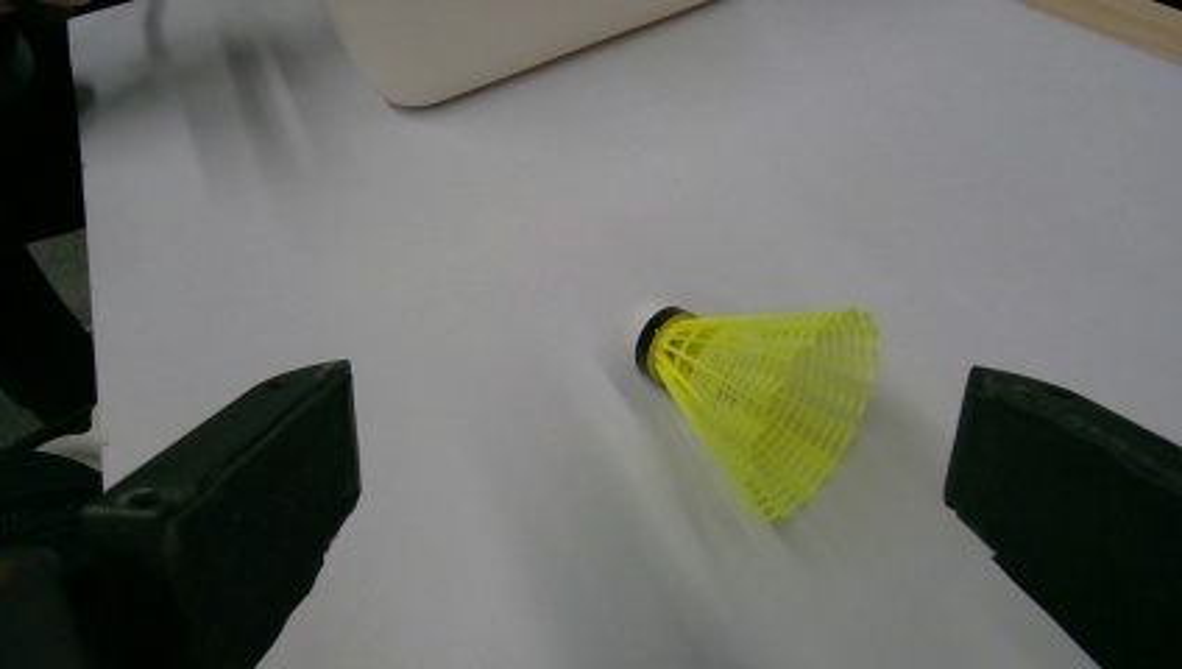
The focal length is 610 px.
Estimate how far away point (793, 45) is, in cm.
33.6
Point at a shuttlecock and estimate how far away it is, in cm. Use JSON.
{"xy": [768, 380], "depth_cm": 15.2}
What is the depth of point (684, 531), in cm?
18.4
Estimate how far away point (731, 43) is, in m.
0.344
